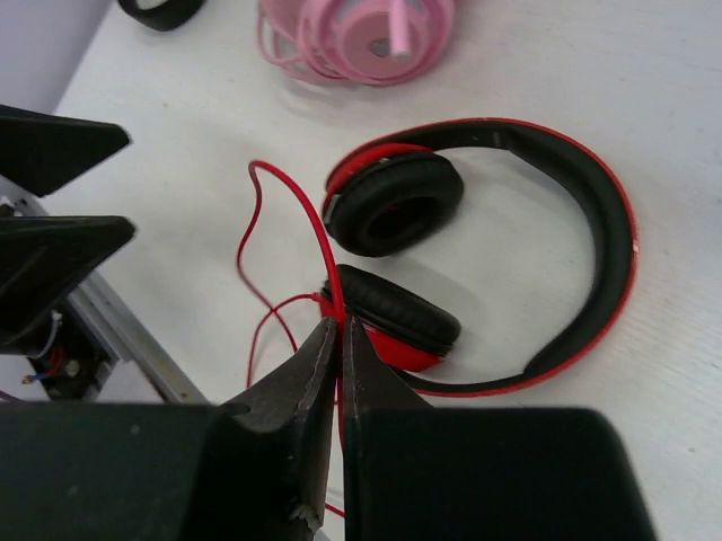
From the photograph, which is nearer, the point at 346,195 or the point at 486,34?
the point at 346,195

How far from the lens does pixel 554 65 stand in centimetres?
30.5

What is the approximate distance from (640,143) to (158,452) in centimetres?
31.7

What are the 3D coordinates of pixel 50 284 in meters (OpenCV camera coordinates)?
(-0.158, 0.004, 0.223)

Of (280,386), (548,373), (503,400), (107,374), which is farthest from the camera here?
(107,374)

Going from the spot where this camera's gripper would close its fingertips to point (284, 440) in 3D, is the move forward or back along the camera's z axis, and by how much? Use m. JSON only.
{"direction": "back", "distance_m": 0.107}

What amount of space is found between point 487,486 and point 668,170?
0.298 meters

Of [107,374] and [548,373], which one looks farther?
[107,374]

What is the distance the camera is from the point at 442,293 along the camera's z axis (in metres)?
0.309

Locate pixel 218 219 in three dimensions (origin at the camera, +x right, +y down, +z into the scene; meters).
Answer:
(-0.141, -0.057, 0.434)

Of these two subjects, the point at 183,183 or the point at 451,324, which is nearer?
the point at 451,324

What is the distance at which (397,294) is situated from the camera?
0.241m

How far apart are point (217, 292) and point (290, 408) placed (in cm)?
36.2

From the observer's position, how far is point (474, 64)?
335 mm

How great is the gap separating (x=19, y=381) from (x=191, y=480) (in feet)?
2.204

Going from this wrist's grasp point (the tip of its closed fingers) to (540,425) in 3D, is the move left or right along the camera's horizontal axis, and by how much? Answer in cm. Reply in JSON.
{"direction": "right", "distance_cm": 1.9}

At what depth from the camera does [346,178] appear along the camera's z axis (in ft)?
0.863

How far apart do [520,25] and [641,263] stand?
0.196m

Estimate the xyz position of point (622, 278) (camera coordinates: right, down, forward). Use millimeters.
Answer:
(134, 1, 226)

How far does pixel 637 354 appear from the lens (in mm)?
247

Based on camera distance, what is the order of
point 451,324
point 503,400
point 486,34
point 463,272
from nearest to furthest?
point 451,324 → point 503,400 → point 463,272 → point 486,34

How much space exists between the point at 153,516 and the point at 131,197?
22.02 inches

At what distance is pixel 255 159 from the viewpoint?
1.395 ft

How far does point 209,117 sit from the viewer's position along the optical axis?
0.476 m

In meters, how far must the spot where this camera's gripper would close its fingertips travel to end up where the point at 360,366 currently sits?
0.052

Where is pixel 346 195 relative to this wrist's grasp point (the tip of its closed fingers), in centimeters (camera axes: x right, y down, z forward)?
(-0.2, -6.5, 11.2)

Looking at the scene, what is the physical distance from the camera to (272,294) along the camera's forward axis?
38.2cm
